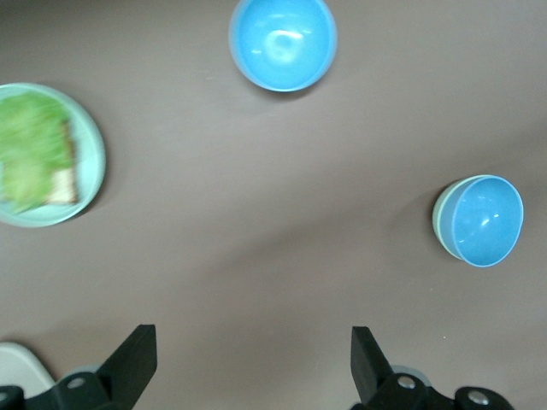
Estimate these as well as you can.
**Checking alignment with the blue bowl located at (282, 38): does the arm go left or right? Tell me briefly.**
Going by the photo, right.

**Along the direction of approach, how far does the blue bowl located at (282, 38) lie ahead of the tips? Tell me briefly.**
Roughly 13.3 in.

